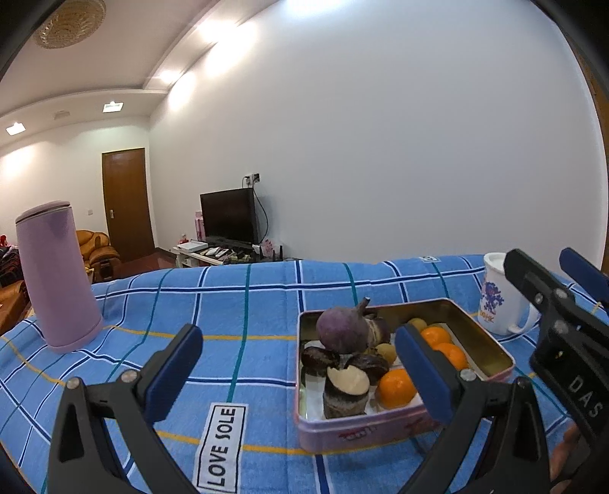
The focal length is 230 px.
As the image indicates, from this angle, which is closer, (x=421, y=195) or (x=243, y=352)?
(x=243, y=352)

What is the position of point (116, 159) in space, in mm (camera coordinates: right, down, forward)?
(-3324, -1853, 3005)

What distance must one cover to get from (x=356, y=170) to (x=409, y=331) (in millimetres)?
1346

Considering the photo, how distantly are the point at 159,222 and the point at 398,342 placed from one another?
433.9 centimetres

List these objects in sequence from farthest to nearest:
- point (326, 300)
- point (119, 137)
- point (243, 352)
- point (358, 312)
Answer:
point (119, 137) → point (326, 300) → point (243, 352) → point (358, 312)

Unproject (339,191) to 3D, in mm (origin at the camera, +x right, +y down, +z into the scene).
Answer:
(258, -427, 1389)

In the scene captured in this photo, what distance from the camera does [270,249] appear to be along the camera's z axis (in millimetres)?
1673

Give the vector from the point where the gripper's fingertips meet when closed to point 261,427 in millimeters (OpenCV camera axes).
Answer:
(-31, 108, 29)

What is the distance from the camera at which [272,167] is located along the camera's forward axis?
65.95 inches

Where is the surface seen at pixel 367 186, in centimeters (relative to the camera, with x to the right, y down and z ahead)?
(40.5, -42.8, 126.5)

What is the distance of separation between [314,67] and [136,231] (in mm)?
4043

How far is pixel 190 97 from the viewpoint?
2.189 m

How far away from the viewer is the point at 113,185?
3083 millimetres

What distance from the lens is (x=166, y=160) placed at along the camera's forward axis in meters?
2.914

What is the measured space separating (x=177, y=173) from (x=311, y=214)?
226.5cm

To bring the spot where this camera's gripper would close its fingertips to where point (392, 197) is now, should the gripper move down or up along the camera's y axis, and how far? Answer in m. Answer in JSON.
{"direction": "up", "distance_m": 0.387}

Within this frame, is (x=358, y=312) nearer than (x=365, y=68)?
Yes

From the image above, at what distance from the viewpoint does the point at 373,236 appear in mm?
1327

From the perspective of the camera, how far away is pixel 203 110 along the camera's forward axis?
207.0cm

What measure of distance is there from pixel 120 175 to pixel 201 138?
2377 millimetres

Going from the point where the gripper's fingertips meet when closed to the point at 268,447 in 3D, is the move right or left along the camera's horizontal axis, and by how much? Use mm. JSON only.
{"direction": "left", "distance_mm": 23}

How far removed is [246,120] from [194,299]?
6.218ft

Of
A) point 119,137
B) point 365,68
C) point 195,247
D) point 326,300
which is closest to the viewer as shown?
point 326,300

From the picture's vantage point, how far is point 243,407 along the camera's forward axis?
18.1cm

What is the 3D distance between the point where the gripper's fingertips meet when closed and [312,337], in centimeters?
16.1

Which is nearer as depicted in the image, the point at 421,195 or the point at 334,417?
the point at 334,417

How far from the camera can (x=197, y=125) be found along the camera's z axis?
2.197 m
